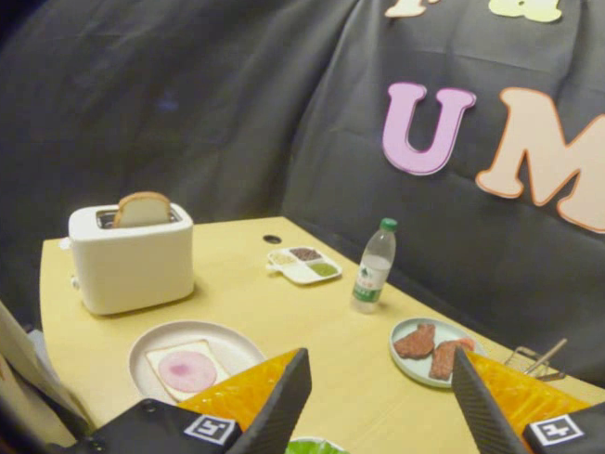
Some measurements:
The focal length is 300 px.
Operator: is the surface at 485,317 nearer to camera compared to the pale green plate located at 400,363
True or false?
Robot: false
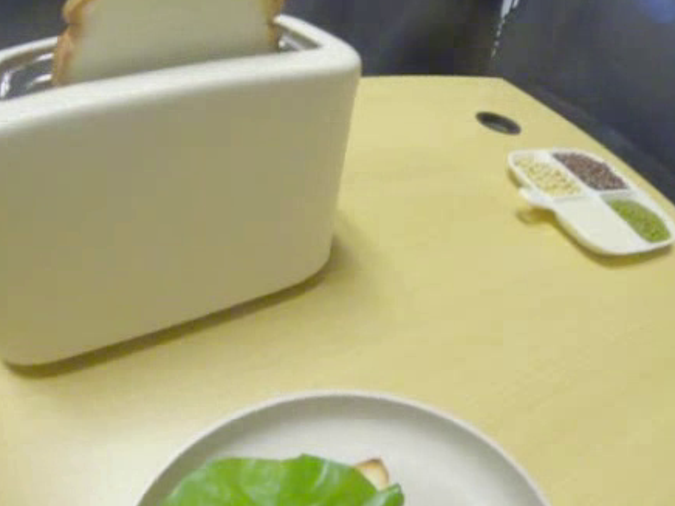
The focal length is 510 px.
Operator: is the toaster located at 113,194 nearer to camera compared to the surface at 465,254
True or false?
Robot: true
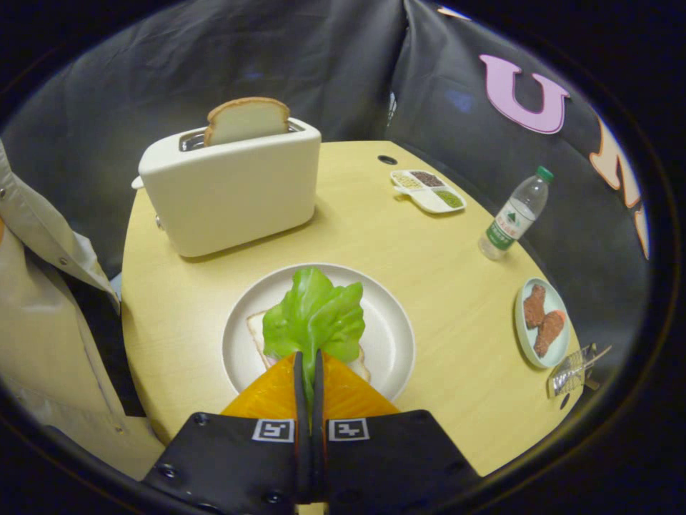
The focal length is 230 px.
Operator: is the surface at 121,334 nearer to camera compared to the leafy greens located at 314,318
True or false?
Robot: false
